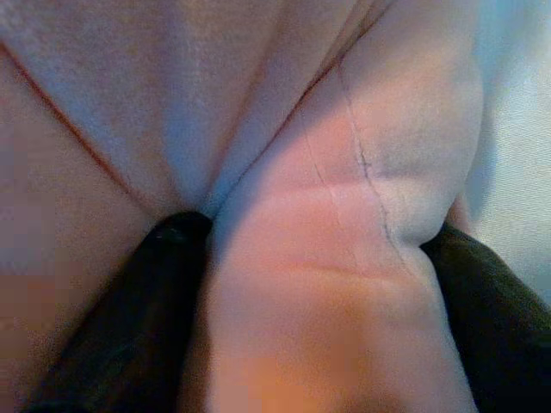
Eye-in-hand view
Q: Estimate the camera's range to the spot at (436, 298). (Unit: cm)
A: Around 6.7 centimeters.
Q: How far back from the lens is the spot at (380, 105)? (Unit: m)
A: Roughly 0.069 meters from the viewpoint.
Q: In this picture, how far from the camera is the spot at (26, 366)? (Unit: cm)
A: 6.2 centimeters.
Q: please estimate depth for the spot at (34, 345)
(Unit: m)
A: Depth: 0.063 meters.
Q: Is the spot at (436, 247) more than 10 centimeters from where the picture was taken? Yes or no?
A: no
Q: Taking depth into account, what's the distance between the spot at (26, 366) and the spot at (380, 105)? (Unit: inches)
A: Straight line: 3.2 inches.
